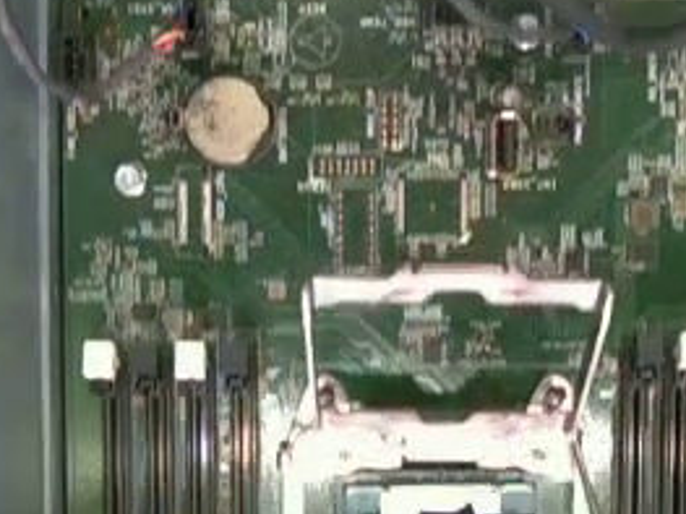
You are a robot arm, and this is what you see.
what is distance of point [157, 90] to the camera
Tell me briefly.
Its depth is about 25.3 centimeters.
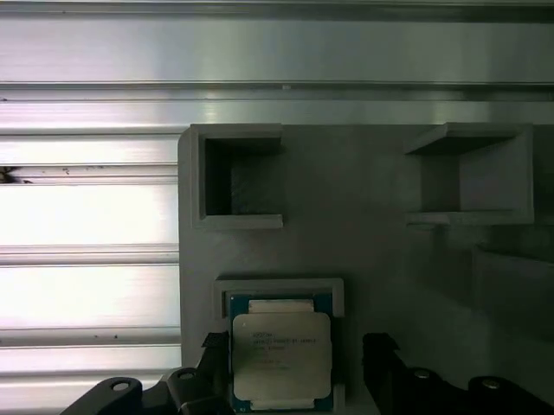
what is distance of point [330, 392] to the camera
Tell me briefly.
Its depth is about 14.9 centimeters.
